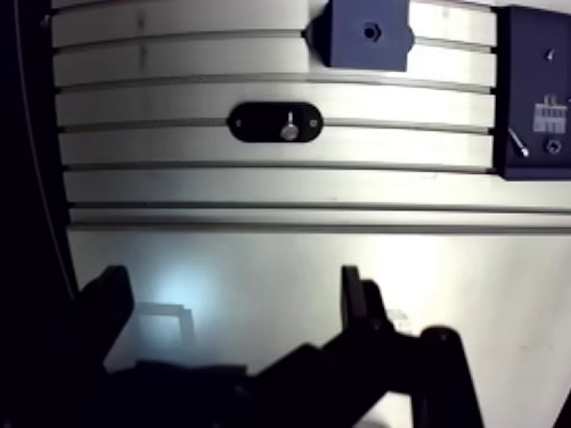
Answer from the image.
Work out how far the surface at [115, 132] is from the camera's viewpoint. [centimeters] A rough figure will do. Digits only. 49
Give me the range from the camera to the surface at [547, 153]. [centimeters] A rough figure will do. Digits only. 47
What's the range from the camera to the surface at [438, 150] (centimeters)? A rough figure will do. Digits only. 49
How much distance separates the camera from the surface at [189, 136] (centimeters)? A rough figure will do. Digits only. 49
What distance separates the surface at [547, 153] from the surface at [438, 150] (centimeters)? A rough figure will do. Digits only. 15
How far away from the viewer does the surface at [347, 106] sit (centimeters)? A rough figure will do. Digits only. 48
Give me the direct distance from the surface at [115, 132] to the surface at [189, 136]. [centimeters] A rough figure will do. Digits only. 9
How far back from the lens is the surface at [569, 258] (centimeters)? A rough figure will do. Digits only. 52
